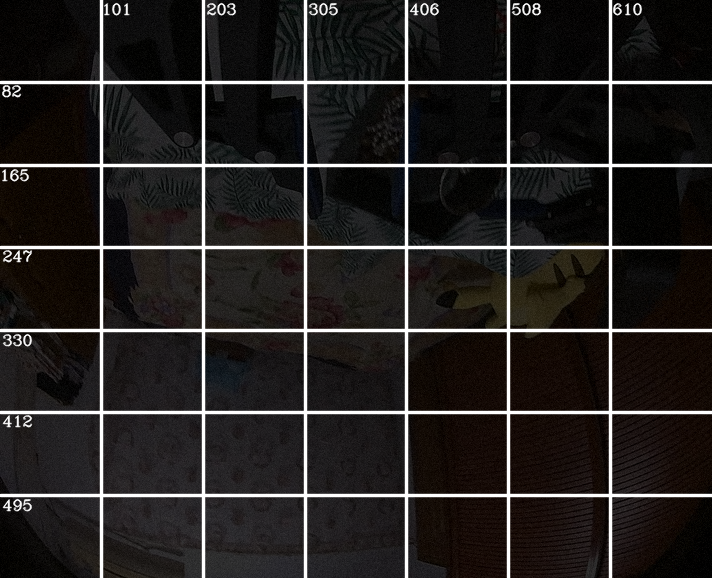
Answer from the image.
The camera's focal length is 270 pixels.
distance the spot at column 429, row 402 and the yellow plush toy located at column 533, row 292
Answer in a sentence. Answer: The Euclidean distance from the spot at column 429, row 402 to the yellow plush toy located at column 533, row 292 measures 35.3 in.
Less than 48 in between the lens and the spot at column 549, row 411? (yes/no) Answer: Yes
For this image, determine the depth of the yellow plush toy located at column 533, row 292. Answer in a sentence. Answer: The photo places the yellow plush toy located at column 533, row 292 at a depth of 24.3 in.
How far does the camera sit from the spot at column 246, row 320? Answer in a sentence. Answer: The range from the camera to the spot at column 246, row 320 is 41.7 in.
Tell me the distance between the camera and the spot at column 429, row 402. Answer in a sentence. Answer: Measured from the camera, the spot at column 429, row 402 is 50.2 in away.
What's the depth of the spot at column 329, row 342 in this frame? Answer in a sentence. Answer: The estimated depth of the spot at column 329, row 342 from the camera is 49.1 in.
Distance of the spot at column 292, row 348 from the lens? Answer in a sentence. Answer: In this image, the depth of the spot at column 292, row 348 is roughly 49.8 in.
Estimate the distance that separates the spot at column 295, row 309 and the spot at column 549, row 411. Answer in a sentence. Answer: The distance of the spot at column 295, row 309 from the spot at column 549, row 411 is about 40.2 in.
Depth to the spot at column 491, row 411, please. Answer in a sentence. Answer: The camera is separated from the spot at column 491, row 411 by 36.8 in.
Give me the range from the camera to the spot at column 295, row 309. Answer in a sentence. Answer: The spot at column 295, row 309 lies at roughly 39.8 in from the camera.
